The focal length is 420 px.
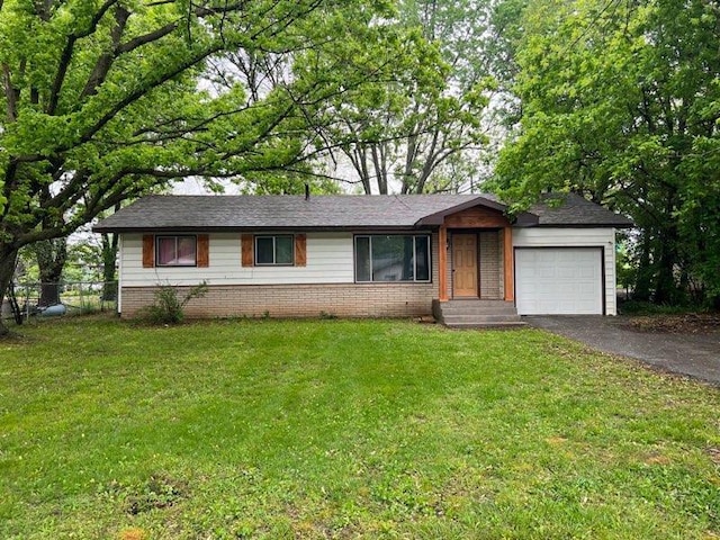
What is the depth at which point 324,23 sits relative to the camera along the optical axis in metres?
7.39

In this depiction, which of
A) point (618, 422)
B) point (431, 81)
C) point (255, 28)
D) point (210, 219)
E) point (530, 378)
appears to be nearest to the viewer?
point (618, 422)

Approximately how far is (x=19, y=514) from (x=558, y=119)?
38.7 feet

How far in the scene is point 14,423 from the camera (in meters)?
4.26

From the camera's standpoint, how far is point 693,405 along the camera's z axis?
4.54 metres

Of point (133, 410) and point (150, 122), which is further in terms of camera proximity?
point (150, 122)

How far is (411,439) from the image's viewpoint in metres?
3.75

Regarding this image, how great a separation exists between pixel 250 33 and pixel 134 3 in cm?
205

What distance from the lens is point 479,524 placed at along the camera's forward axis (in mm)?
2527

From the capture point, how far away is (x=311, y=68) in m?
8.11

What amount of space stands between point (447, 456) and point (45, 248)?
1753 cm

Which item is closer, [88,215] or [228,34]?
[228,34]

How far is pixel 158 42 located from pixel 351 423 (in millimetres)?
8592

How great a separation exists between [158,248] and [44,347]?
4.15 m

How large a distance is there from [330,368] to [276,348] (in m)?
1.89

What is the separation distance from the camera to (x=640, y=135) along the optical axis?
10586 millimetres

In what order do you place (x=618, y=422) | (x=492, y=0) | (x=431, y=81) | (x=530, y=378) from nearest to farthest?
1. (x=618, y=422)
2. (x=530, y=378)
3. (x=431, y=81)
4. (x=492, y=0)

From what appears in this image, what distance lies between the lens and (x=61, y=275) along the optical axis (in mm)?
17609

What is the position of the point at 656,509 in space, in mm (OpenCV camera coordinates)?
(1884, 1519, 2668)

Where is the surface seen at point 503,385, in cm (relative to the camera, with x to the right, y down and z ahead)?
(183, 148, 537)

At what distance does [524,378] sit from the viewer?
568cm

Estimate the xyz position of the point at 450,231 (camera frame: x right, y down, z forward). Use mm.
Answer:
(2672, -1145, 12391)

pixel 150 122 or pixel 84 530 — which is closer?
pixel 84 530
